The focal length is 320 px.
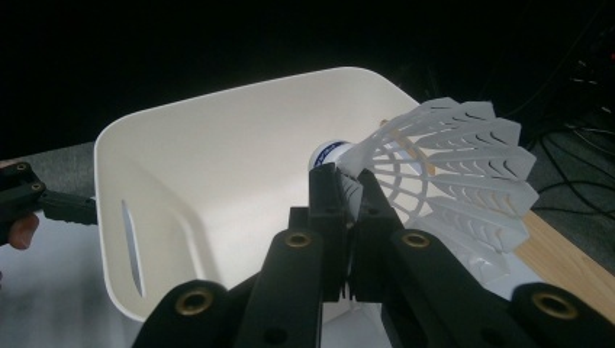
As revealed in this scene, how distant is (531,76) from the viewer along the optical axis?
1.158m

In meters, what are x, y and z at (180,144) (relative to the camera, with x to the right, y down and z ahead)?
(-0.117, -0.027, 0.292)

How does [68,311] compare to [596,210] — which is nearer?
[68,311]

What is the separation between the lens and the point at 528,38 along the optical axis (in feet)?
3.589

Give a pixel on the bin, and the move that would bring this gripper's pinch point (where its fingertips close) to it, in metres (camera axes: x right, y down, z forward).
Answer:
(219, 161), offset (-0.099, -0.019, 0.215)

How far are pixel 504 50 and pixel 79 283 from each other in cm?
139.8

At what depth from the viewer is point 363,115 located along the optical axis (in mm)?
347

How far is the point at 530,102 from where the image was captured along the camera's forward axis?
121.7 centimetres

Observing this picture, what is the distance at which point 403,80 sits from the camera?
1.447 m

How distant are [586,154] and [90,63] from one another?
6.818ft

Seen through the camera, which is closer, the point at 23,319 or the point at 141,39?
the point at 23,319

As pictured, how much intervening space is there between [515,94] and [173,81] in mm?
1332

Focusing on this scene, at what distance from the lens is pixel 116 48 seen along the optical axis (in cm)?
104.2

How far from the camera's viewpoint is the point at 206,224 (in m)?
0.355

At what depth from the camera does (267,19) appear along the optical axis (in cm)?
117.2

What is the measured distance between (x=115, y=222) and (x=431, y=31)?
140.6 cm

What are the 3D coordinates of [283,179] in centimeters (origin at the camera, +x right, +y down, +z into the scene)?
(-2.8, 0.7, 38.7)

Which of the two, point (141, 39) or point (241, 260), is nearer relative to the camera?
point (241, 260)
